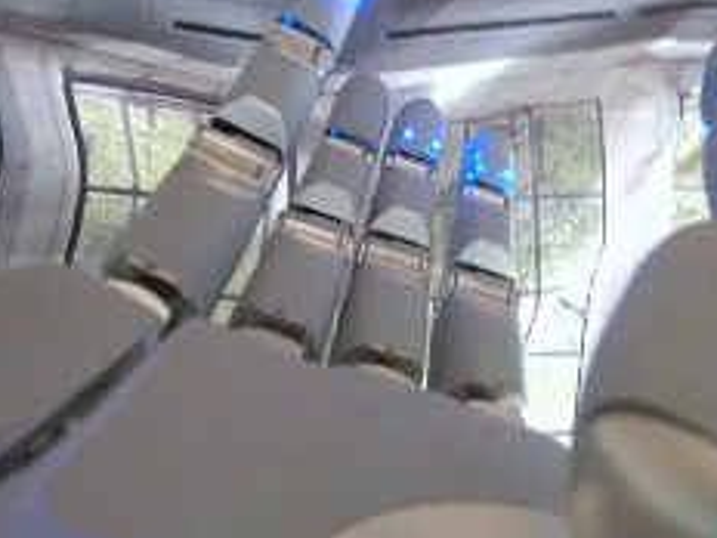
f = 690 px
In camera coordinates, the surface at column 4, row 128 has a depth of 57 cm.
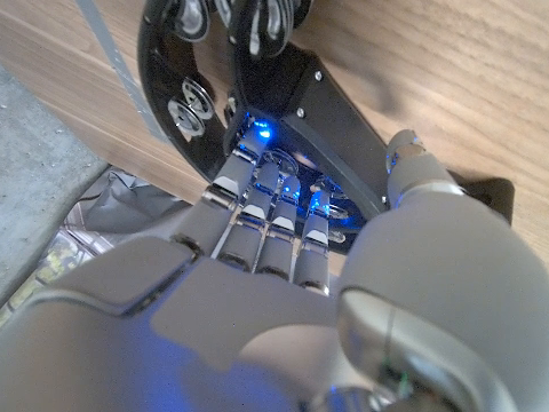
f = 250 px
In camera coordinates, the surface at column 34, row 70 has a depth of 33 cm.
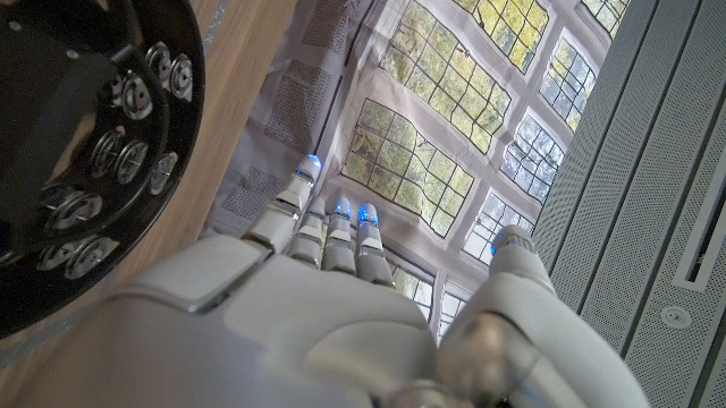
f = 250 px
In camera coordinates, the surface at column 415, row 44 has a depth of 54 cm.
